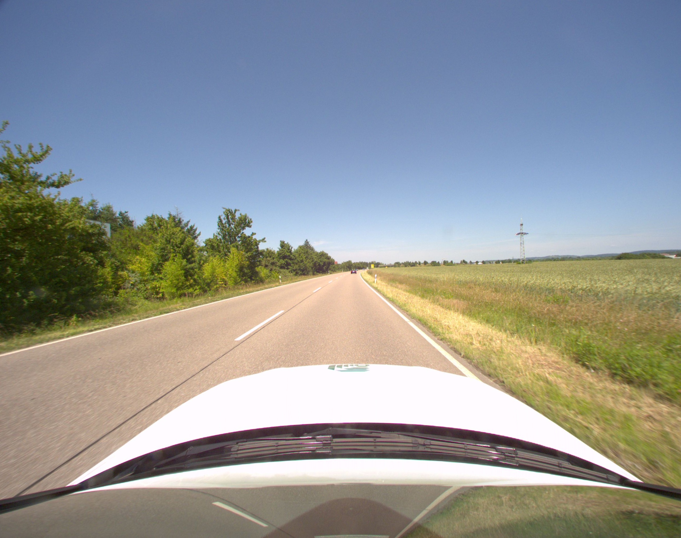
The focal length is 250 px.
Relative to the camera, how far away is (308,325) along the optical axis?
6.86 metres

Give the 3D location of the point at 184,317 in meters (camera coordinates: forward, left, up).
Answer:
(8.26, 5.23, -1.60)

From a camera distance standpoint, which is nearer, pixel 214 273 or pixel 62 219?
pixel 62 219

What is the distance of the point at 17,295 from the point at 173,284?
7.66m

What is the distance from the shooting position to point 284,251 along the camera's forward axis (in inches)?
1849

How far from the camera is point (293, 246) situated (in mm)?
47370

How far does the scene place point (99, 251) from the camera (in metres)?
15.1

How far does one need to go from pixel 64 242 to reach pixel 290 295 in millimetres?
9522

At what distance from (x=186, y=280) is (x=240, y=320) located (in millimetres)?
12114

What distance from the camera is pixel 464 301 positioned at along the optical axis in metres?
9.95

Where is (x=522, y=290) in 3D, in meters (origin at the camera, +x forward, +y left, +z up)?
(11.42, -7.94, -1.00)

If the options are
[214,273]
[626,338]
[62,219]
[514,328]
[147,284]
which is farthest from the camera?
[214,273]

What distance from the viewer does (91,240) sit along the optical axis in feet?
47.2

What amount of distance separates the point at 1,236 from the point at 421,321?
12681mm

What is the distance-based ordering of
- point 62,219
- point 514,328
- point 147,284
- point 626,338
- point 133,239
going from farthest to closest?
point 133,239 > point 147,284 > point 62,219 > point 514,328 > point 626,338

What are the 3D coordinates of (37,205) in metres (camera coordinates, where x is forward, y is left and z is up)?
(8.13, 9.81, 1.94)

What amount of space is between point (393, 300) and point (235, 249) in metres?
18.9

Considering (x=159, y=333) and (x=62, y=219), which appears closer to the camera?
(x=159, y=333)

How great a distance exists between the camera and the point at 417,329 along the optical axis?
627 centimetres

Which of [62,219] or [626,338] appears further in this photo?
[62,219]

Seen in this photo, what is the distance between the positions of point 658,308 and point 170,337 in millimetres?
11223

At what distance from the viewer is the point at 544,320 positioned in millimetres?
6015

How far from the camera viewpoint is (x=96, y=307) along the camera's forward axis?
10995 mm
